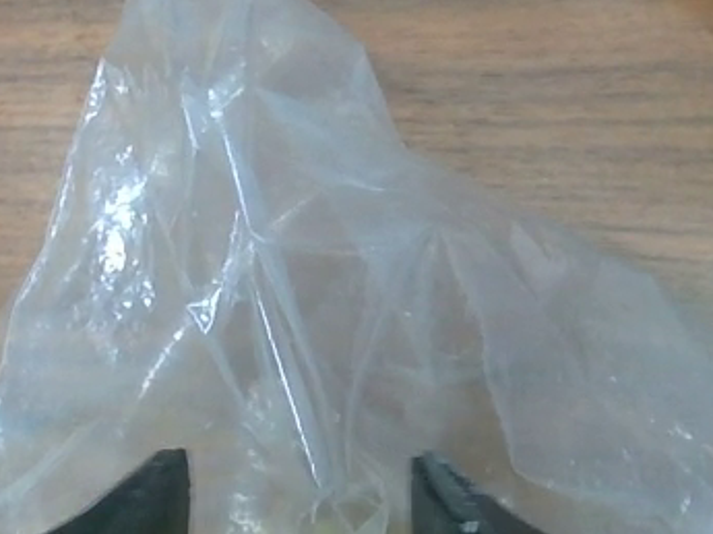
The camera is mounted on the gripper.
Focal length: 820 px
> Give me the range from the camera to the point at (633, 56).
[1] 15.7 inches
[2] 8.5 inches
2
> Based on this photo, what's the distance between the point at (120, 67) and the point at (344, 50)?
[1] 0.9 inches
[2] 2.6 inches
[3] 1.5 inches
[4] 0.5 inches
2
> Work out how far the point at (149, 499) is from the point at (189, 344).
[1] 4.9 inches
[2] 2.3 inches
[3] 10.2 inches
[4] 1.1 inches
1
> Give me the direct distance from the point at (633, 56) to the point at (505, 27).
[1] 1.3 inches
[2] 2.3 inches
1
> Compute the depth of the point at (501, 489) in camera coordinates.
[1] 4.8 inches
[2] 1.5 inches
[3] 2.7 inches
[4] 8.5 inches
4
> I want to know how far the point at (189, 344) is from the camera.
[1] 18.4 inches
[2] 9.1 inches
2
